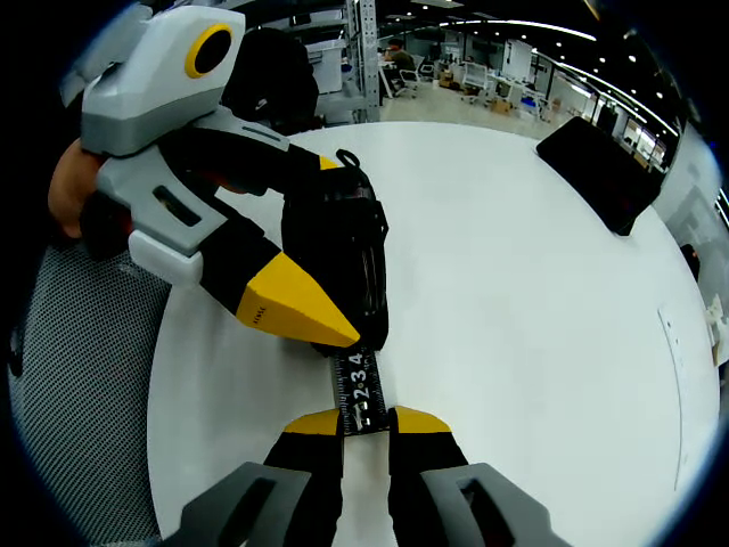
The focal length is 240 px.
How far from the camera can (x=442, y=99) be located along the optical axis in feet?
8.62

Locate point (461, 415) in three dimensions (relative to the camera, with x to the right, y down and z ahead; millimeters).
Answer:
(57, 76, 124)

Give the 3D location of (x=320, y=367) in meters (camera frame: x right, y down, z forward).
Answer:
(-0.030, 0.050, 0.148)

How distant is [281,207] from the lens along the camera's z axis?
0.25 meters

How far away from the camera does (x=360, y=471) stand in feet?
0.36

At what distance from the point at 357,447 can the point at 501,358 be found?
109mm

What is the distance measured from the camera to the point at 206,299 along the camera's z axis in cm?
18.3

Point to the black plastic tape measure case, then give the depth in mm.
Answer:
(340, 244), 107 mm

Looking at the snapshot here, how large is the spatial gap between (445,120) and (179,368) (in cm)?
294.4

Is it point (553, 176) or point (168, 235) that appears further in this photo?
point (553, 176)

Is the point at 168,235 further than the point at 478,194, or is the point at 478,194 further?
the point at 478,194

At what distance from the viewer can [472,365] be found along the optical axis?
0.461 ft

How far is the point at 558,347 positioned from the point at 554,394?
3.8 centimetres

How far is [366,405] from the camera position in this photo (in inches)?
4.28

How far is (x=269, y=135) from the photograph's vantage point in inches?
5.21

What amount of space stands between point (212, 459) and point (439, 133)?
0.51 metres

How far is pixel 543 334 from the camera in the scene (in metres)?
0.14

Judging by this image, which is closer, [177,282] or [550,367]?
[177,282]
